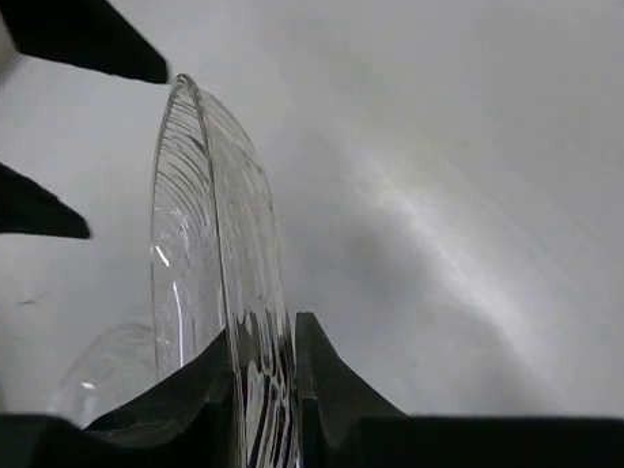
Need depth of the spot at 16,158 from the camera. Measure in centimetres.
54.5 centimetres or so.

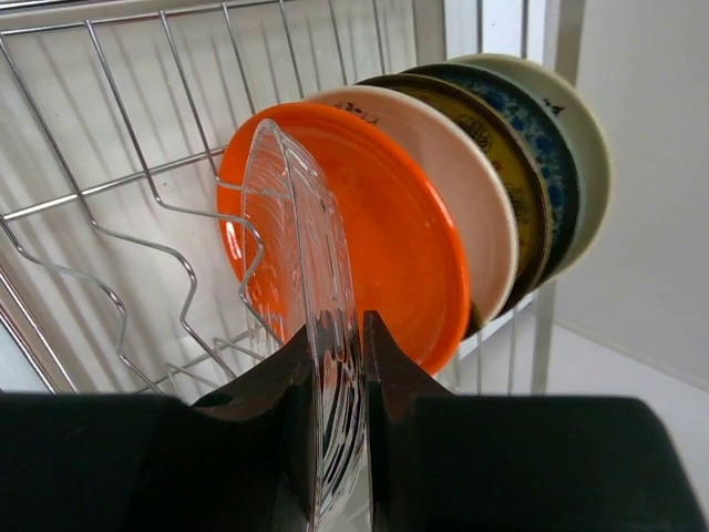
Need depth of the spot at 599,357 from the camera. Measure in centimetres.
55.1 centimetres or so.

